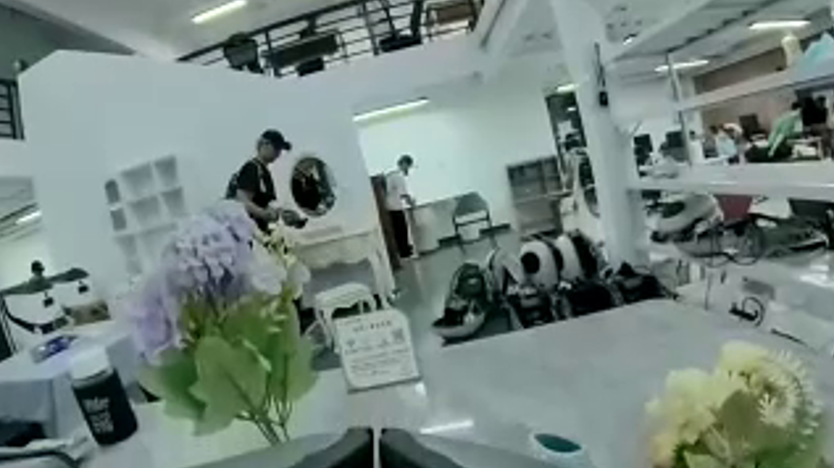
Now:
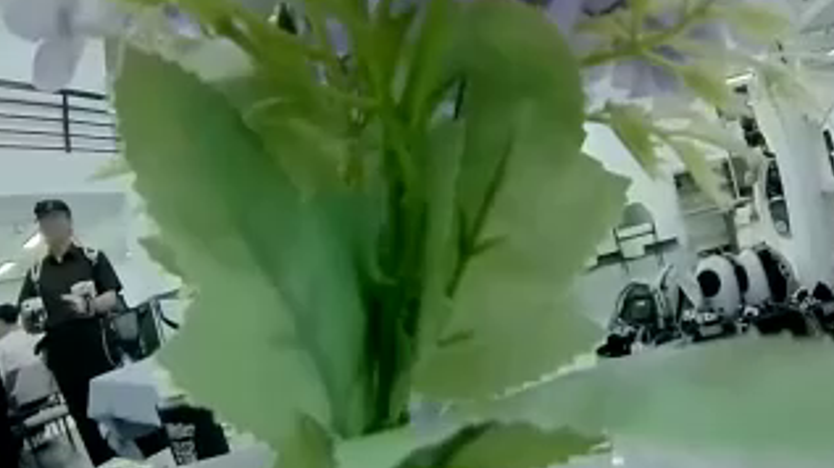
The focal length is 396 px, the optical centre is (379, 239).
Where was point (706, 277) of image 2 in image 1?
[528, 258]
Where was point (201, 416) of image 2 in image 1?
[112, 392]
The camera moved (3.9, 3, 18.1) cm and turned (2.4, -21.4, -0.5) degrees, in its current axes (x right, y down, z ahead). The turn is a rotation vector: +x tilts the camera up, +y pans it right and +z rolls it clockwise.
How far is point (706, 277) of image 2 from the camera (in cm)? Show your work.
Match in image 1: (528, 258)
Lens distortion: too large to triangulate
Depth by eye ≈ 211.5 cm
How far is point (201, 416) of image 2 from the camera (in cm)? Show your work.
Match in image 1: (112, 392)
Lens distortion: too large to triangulate
Depth by eye ≈ 50.4 cm
